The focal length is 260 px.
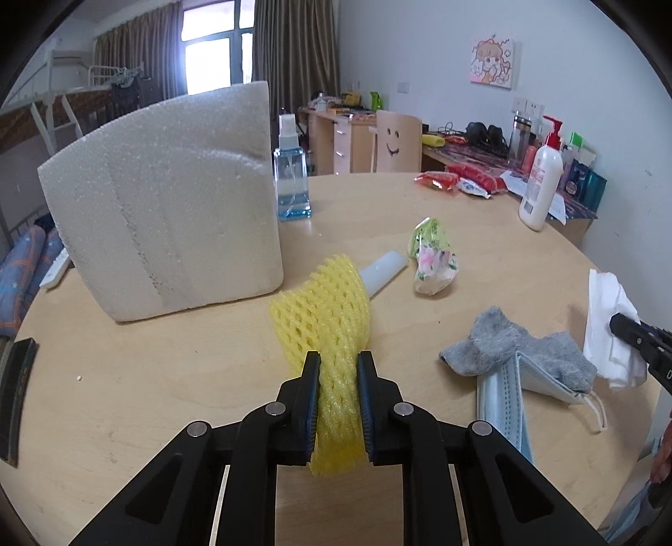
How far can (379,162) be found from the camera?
1.044 metres

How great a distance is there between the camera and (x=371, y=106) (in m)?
2.034

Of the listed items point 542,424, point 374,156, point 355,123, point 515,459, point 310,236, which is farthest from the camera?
point 355,123

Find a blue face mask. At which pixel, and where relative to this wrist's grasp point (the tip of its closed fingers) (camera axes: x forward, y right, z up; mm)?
(504,403), offset (-22, 89, -25)

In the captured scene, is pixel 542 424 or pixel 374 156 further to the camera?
pixel 374 156

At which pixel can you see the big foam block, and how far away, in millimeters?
(168, 201), 127 millimeters

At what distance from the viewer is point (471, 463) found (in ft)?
0.181

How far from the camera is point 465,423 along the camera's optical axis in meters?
0.130

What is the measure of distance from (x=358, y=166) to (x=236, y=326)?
1.565 meters

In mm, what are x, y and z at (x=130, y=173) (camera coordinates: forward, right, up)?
(104, -123, 71)

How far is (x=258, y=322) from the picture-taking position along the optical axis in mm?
186

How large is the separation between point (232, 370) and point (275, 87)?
3.481m

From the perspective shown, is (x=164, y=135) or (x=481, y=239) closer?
(x=164, y=135)

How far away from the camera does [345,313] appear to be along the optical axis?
13.0 cm

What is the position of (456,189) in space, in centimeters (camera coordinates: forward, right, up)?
(41.8, 22.0, 19.2)

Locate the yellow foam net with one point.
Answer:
(324, 311)

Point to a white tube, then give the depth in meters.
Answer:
(384, 271), 0.221 meters

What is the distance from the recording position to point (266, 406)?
7.8 centimetres

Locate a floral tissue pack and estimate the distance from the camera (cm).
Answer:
(435, 260), 20.0 cm

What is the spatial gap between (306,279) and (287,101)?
339.2 centimetres

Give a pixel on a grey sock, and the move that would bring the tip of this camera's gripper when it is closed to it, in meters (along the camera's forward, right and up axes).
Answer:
(504,340), offset (-0.019, 0.086, 0.010)

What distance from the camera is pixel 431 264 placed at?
0.648 ft

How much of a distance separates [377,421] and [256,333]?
0.415 feet
